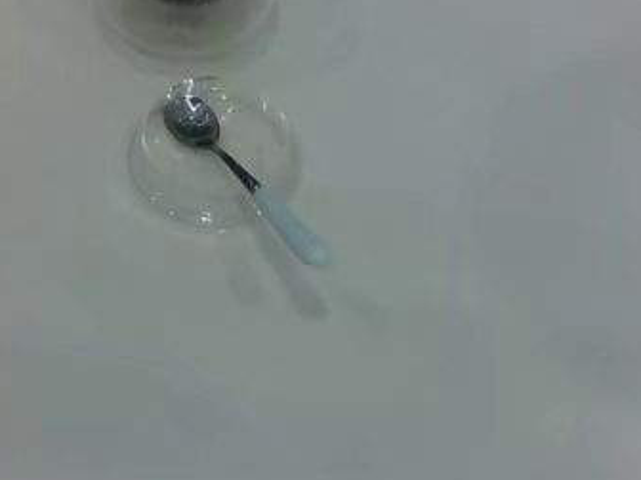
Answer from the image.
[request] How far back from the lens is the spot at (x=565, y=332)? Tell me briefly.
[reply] The depth of the spot at (x=565, y=332) is 21.5 inches.
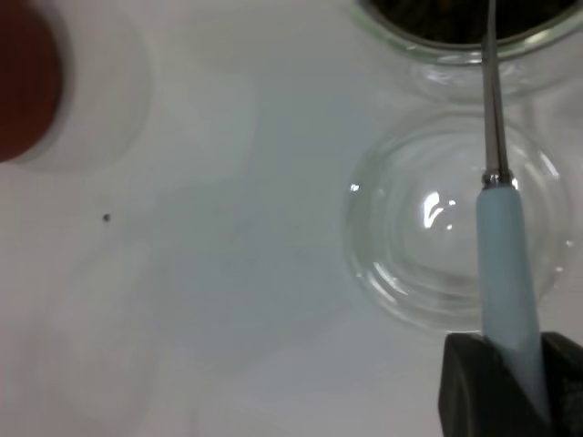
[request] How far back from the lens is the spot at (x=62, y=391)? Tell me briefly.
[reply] The depth of the spot at (x=62, y=391) is 12.5 inches.
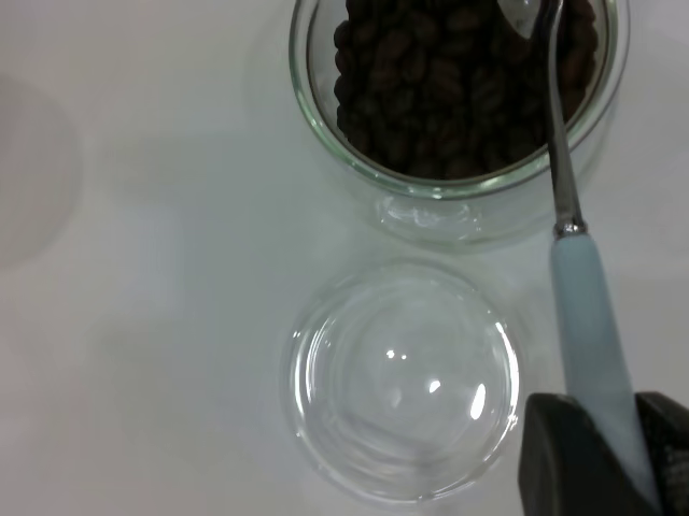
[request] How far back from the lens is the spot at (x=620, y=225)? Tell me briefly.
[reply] The depth of the spot at (x=620, y=225) is 9.2 inches.
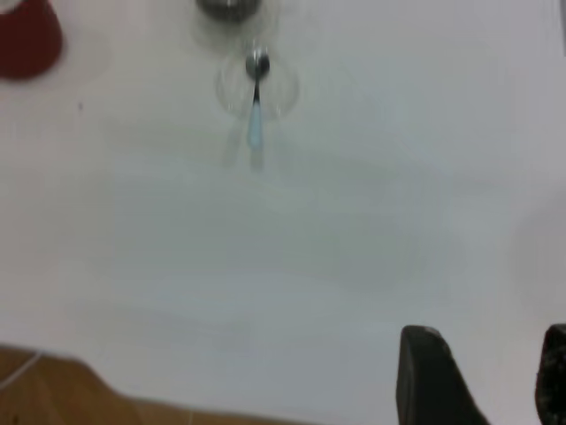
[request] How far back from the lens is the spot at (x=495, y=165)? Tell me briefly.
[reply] The depth of the spot at (x=495, y=165) is 21.1 inches.
